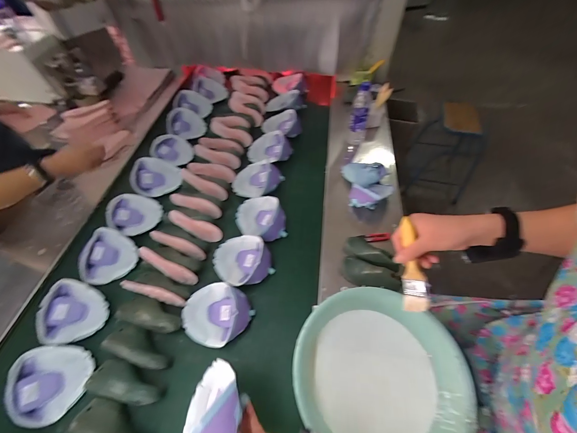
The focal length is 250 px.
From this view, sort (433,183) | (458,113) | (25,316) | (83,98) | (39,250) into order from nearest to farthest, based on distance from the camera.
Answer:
1. (25,316)
2. (39,250)
3. (83,98)
4. (458,113)
5. (433,183)

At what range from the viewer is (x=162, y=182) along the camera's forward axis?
899mm

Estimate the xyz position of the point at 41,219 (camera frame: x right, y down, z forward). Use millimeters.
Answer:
(-795, 10, 809)

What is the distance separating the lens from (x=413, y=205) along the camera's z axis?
1.687 m

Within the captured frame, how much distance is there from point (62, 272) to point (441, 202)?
6.428 ft

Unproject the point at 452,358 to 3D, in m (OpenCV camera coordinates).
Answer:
(0.311, 0.270, 0.477)

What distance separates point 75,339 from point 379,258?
796 mm

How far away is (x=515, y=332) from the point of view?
469 millimetres

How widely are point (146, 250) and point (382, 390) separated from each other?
0.649 m

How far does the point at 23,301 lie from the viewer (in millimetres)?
674

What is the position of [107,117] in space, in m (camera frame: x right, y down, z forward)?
(-0.708, -0.388, 0.982)

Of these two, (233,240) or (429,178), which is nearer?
(233,240)

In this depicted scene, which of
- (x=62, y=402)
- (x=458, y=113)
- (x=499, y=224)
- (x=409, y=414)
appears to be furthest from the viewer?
(x=458, y=113)

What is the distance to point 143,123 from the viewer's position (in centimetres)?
111.5

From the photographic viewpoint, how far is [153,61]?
3.773ft

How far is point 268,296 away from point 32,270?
0.697 m

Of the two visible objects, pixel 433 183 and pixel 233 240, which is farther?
pixel 433 183

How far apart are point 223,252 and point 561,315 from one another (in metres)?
0.683

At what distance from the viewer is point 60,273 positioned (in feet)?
2.441

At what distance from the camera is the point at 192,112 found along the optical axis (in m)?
1.037

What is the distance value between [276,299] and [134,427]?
39.6cm

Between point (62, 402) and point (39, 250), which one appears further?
point (39, 250)

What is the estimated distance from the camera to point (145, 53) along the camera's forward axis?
112.0 centimetres
